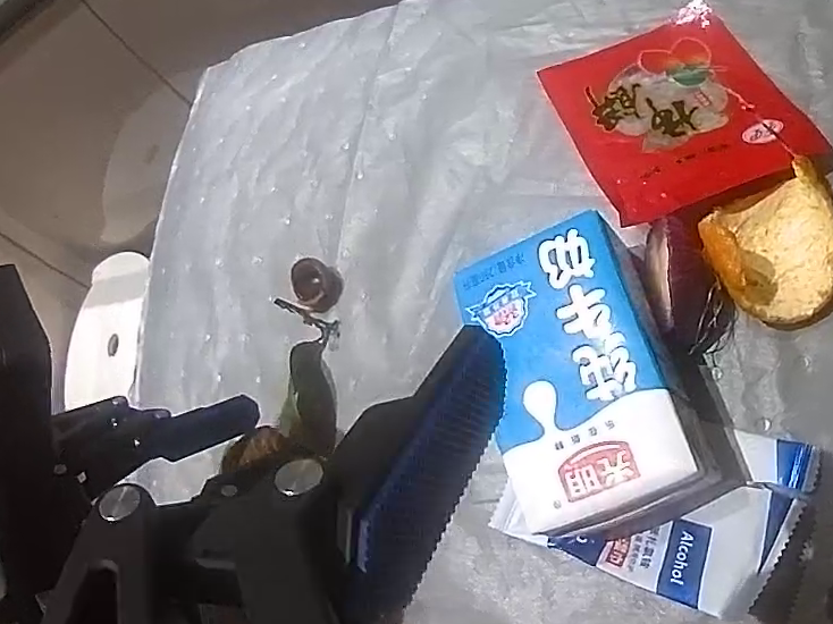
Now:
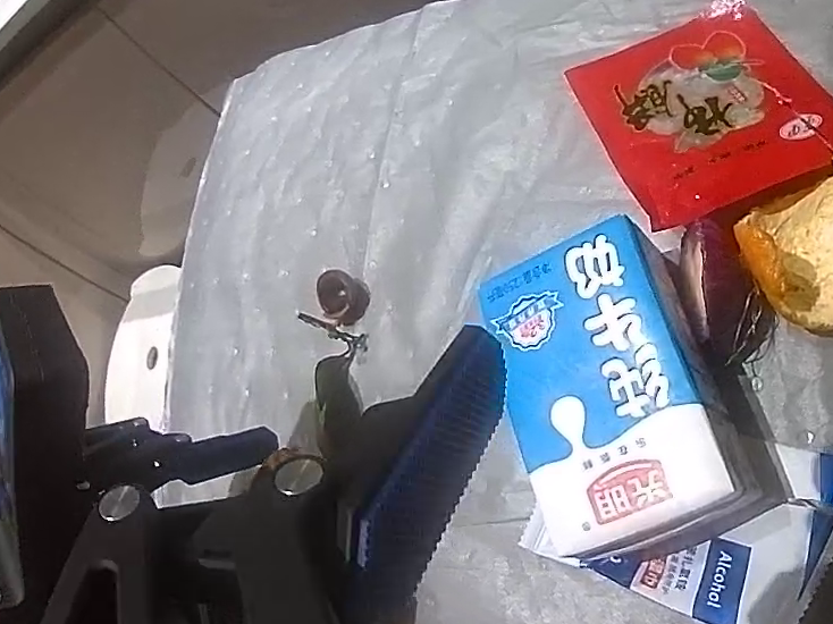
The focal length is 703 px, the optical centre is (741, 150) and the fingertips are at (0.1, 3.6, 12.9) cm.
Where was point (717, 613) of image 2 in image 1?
[680, 590]
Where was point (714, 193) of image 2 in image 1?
[679, 192]
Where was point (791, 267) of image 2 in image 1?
[751, 263]
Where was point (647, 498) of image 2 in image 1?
[615, 478]
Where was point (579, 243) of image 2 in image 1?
[551, 236]
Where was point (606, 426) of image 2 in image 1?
[576, 409]
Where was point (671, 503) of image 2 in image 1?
[637, 482]
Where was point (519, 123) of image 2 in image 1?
[491, 118]
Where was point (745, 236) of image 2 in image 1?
[708, 233]
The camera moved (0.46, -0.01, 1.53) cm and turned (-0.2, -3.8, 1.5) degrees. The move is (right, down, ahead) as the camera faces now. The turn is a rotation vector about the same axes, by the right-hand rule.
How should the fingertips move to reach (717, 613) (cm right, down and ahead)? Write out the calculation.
Match in image 1: (680, 590)
Lens distortion: too large to triangulate
Depth by eye ≈ 19.2 cm
Right of the camera ≈ -0.8 cm
Down from the camera ≈ 15.0 cm
From the fingertips = (right, down, depth) - fingertips = (-0.8, 15.0, 19.2) - (0.1, 3.6, 12.9) = (-0.9, 11.4, 6.3) cm
Between the fingers? no
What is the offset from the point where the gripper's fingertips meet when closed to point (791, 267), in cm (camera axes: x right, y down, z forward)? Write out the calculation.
Match in image 1: (751, 263)
Lens distortion: too large to triangulate
Depth by eye ≈ 25.4 cm
Right of the camera = (x - centre x) * depth / focal length = (791 - 741) * 25.4 / 703 = 1.8 cm
Down from the camera = (y - centre y) * depth / focal length = (267 - 150) * 25.4 / 703 = 4.2 cm
From the fingertips = (right, down, depth) - fingertips = (1.8, 4.2, 25.4) - (0.1, 3.6, 12.9) = (1.7, 0.6, 12.5) cm
Between the fingers? no
